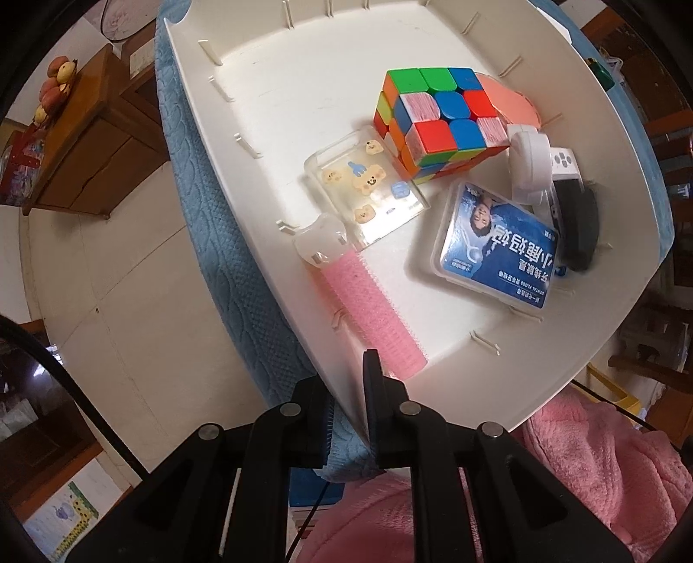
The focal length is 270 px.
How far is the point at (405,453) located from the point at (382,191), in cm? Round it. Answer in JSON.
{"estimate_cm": 15}
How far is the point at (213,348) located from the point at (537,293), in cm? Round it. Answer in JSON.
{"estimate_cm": 112}
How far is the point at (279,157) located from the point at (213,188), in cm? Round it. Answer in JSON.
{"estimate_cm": 6}
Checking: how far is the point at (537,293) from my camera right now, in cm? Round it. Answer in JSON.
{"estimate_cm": 17}
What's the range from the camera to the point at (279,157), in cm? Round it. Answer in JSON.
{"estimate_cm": 19}
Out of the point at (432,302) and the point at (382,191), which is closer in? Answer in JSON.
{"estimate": "point at (382,191)"}
